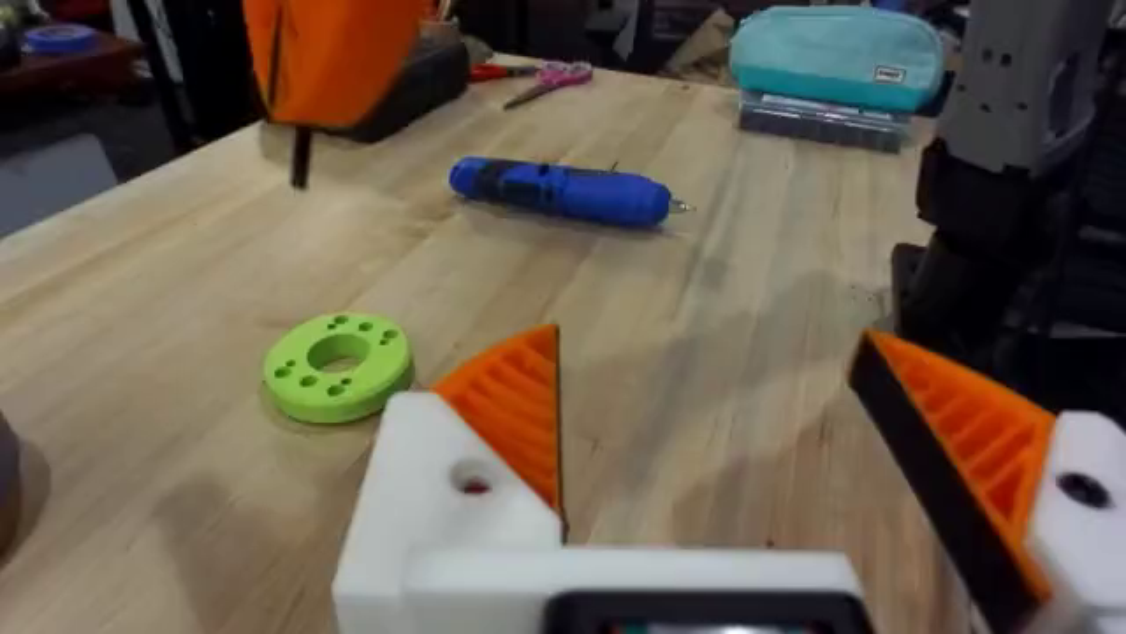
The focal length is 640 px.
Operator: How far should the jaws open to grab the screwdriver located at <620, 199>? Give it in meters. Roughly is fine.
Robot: I'd put it at 0.04 meters.
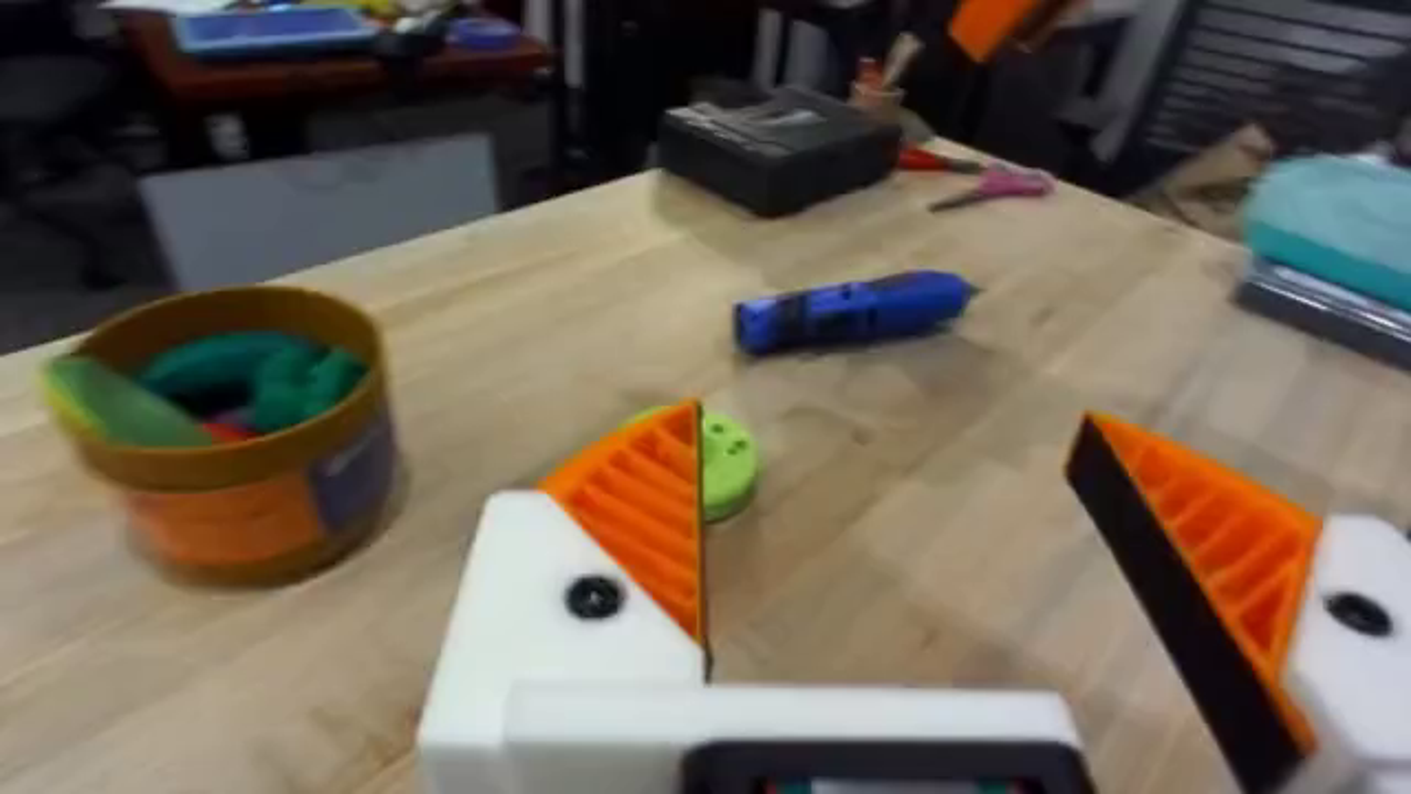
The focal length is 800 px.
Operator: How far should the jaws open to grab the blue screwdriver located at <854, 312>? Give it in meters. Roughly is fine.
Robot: I'd put it at 0.05 meters.
